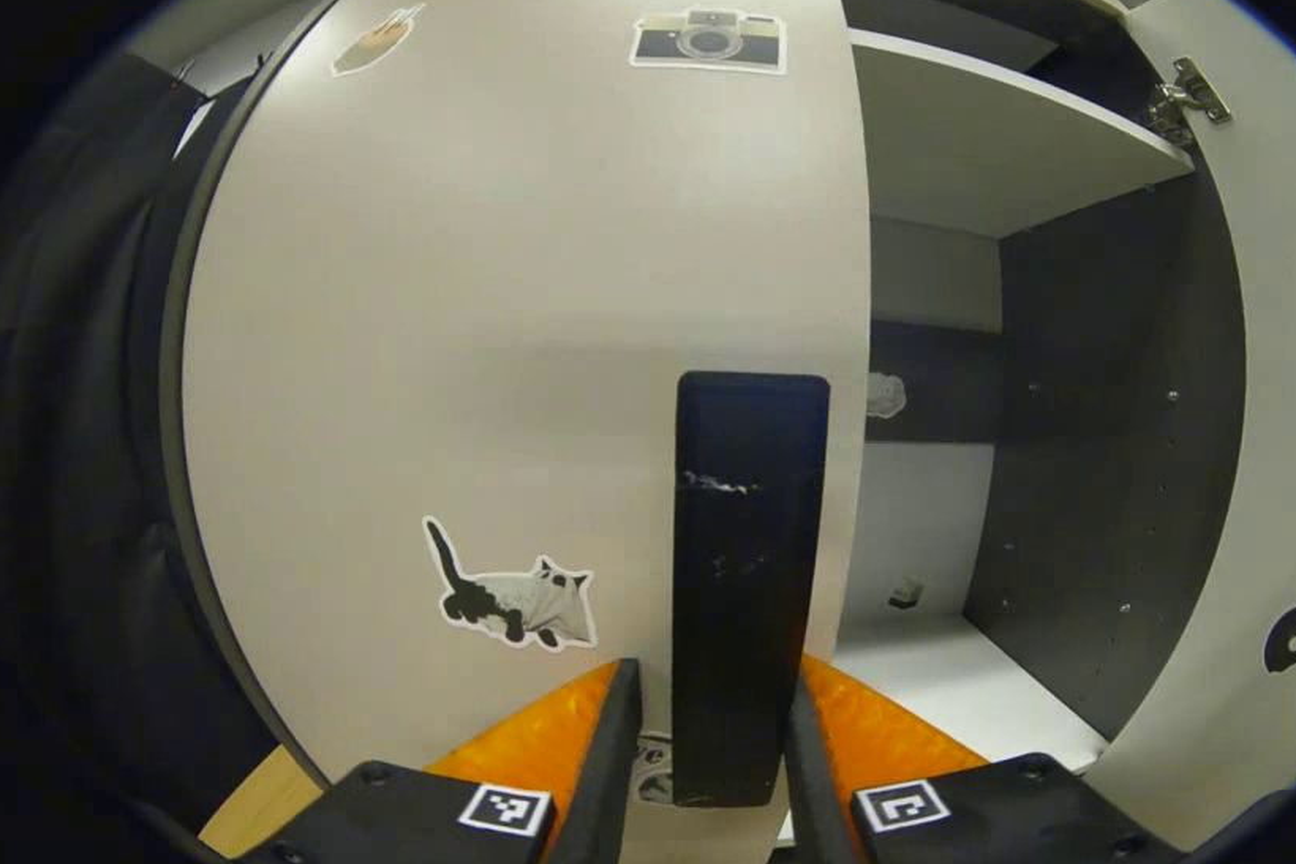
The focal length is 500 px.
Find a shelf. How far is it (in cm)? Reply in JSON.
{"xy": [985, 139], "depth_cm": 21.3}
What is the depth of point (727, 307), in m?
0.12
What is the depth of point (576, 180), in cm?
11.9
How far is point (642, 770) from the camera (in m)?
0.14
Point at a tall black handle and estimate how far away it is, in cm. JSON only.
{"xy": [748, 550], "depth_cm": 9.8}
